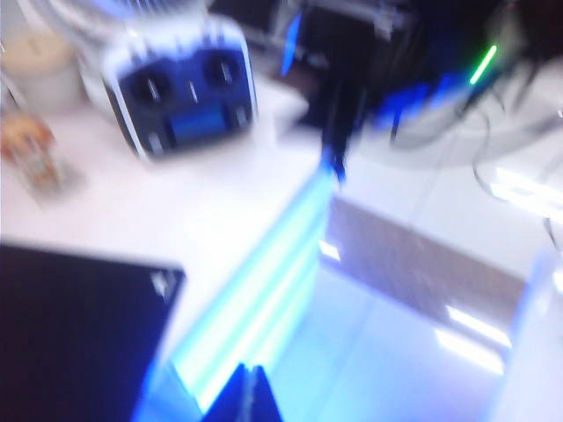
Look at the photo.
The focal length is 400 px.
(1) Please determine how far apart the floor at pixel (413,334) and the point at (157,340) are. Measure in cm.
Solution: 98.6 centimetres.
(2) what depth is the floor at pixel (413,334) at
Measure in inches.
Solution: 47.4 inches.
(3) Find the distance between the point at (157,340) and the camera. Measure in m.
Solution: 0.392 metres.
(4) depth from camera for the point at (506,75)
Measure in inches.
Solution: 10.4 inches.
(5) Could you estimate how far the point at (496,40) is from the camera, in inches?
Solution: 9.6 inches.
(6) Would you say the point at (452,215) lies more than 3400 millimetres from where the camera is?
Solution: No.
